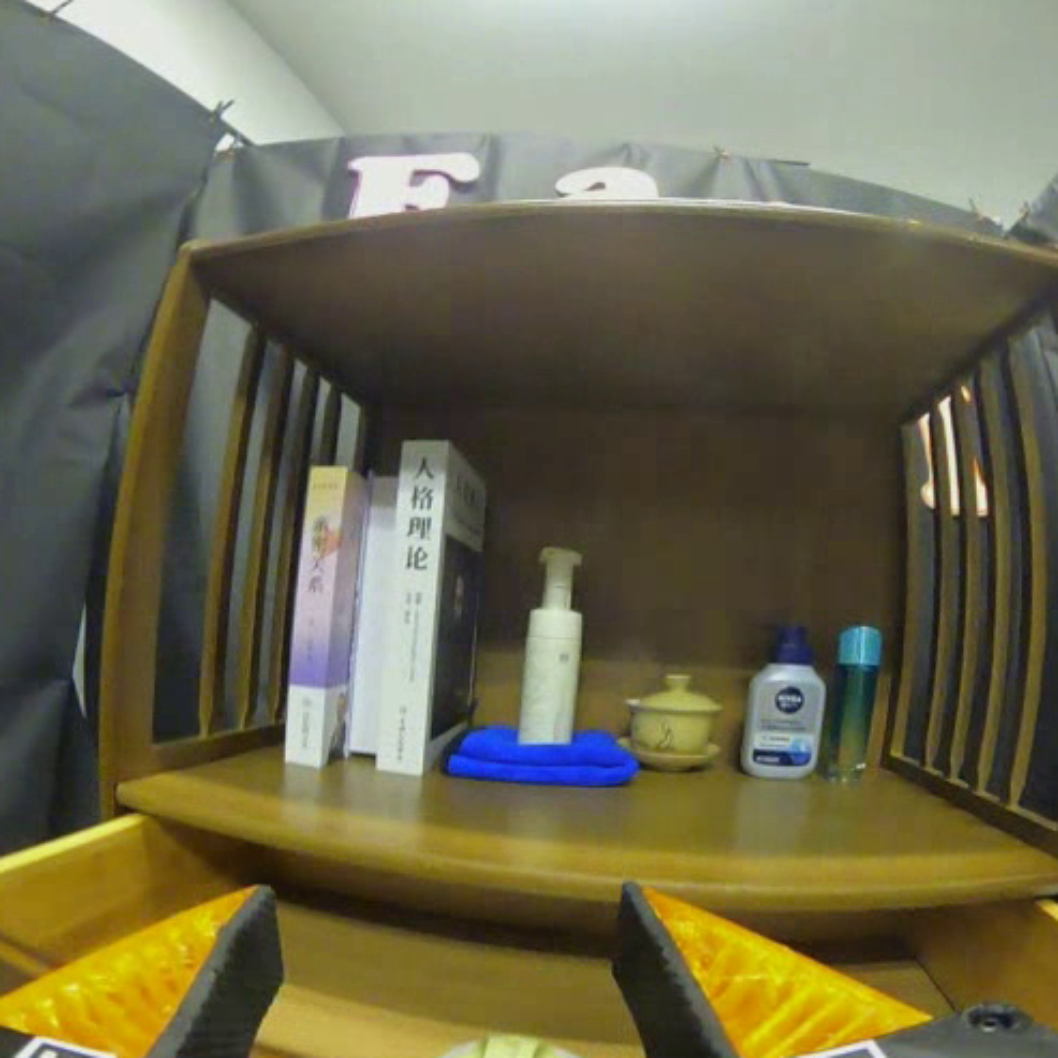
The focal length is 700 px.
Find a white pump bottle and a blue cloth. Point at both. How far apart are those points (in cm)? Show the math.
White pump bottle: at (550, 621), depth ≈ 54.7 cm
Blue cloth: at (589, 760), depth ≈ 47.6 cm
Difference across the image ≈ 11.3 cm
Depth difference = 54.7 − 47.6 = 7.1 cm
Straight-line distance = √(difference across the image² + depth difference²) = √(11.3² + 7.1²) = 13.3 cm
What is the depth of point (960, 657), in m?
0.428
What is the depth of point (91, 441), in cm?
92.7
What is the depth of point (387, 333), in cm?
51.0
